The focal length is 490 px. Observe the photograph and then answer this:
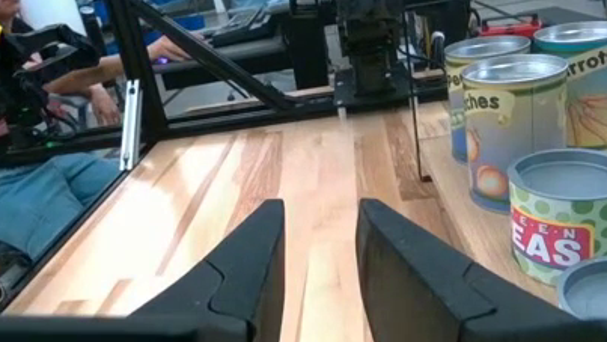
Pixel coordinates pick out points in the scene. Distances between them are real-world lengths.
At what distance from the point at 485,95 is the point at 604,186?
0.089m

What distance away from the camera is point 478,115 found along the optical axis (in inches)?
13.49

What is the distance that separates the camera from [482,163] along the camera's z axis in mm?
352

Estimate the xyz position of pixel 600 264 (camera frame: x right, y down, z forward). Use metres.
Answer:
(0.148, 0.046, 0.255)

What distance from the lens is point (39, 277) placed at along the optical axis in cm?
46.8

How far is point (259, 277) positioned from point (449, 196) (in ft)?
1.136

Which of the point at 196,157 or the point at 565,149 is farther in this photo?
the point at 196,157

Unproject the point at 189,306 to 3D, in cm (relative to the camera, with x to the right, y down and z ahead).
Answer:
(-1.4, 1.7, 6.1)

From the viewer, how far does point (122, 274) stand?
450 mm

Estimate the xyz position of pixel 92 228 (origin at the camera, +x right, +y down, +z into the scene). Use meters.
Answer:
(-0.246, 0.066, 0.557)

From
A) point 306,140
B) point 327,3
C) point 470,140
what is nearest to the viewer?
point 470,140

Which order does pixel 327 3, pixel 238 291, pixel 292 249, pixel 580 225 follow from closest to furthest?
pixel 238 291 < pixel 580 225 < pixel 292 249 < pixel 327 3

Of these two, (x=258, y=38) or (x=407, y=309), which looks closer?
(x=407, y=309)

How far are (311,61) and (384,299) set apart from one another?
106.6cm

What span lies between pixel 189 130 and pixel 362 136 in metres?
0.319

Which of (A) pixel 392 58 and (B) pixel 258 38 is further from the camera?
(B) pixel 258 38

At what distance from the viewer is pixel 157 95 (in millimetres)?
805

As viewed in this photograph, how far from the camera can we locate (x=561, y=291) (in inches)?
9.42

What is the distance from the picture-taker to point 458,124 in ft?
1.420

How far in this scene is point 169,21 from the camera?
2.490ft

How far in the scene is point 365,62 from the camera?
0.746 meters

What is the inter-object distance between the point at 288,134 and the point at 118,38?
1.022 ft

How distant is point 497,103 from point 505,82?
16 mm
